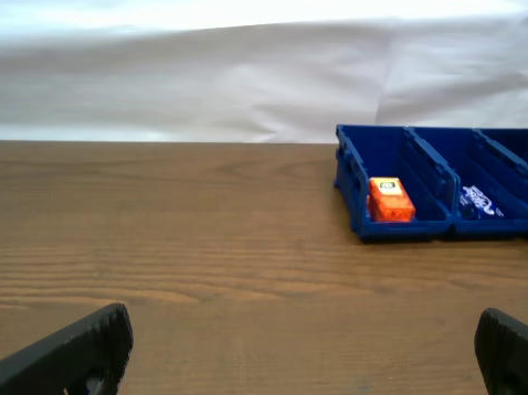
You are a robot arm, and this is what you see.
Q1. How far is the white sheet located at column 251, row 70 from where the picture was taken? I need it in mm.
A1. 555 millimetres

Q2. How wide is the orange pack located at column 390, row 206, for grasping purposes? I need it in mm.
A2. 44 millimetres

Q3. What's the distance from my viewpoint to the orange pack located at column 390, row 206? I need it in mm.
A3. 389 millimetres

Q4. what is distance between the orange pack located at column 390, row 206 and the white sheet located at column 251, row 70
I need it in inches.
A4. 12.5 inches

